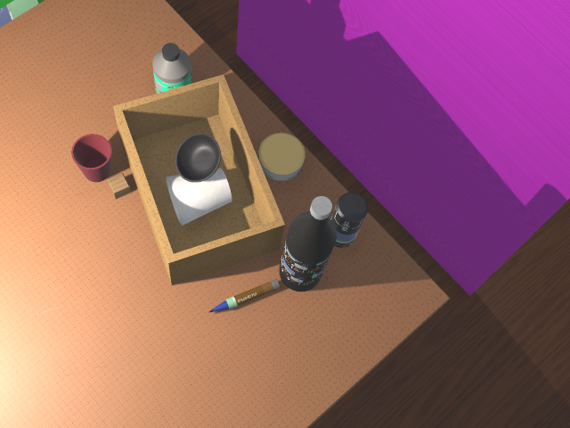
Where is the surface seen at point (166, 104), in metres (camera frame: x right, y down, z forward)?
(-0.209, -0.191, 1.466)

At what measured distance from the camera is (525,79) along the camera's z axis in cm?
151.7

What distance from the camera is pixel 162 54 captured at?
1.47 meters

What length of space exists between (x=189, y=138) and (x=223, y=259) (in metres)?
0.21

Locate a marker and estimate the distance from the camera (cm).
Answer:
(248,295), 142.9 cm

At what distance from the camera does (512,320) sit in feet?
7.36

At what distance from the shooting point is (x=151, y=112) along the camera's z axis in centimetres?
147.2

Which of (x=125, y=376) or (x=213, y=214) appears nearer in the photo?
(x=125, y=376)

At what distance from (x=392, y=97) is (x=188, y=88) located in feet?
2.08

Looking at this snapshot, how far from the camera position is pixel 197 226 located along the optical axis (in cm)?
148.4

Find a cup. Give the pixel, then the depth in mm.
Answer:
(198, 195), 1421 mm

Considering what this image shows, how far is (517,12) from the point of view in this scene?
142.2 centimetres

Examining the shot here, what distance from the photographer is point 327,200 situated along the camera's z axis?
1.20 meters

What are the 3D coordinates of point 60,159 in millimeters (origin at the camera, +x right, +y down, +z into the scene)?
(-407, -99, 1514)

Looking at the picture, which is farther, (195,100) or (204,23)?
(204,23)

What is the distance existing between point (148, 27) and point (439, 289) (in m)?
0.75

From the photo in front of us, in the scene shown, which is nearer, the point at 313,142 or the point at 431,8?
the point at 431,8

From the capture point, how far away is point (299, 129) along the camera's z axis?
2.41 meters

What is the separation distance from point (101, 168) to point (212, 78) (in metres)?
0.25
